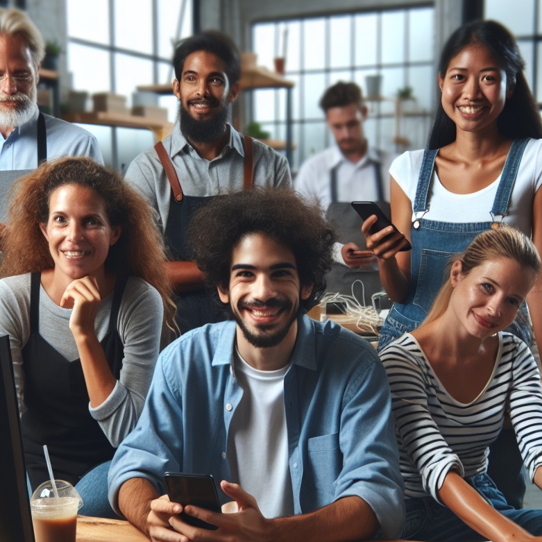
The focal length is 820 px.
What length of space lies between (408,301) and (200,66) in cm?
106

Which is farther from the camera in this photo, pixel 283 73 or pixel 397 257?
pixel 283 73

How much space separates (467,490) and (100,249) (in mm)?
1074

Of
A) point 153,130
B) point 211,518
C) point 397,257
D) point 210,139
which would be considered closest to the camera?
point 211,518

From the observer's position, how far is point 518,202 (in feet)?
6.96

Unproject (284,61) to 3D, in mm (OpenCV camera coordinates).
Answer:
(125, -1991, 7753)

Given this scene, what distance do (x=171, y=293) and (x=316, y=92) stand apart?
698 centimetres

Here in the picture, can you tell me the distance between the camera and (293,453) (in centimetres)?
161

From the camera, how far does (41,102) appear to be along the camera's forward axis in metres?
5.44

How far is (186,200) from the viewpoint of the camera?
2.70m

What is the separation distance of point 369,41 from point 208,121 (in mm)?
6492

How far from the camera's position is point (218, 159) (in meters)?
2.76

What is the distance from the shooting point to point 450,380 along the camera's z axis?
1.90m

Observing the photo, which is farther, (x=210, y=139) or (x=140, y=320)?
(x=210, y=139)

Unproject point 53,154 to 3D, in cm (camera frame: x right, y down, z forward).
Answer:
(-69, -37, 259)

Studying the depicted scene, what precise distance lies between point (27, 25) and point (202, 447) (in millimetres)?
1512

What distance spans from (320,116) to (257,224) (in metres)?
7.53

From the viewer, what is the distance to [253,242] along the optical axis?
5.41 ft

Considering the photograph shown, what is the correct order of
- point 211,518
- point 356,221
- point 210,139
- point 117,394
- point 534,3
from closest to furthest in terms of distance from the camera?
1. point 211,518
2. point 117,394
3. point 210,139
4. point 356,221
5. point 534,3

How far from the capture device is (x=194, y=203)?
269cm

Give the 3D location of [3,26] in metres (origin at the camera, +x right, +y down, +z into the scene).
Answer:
(-0.80, -0.73, 2.44)

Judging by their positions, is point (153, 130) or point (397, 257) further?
point (153, 130)

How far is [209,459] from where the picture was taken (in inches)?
64.6
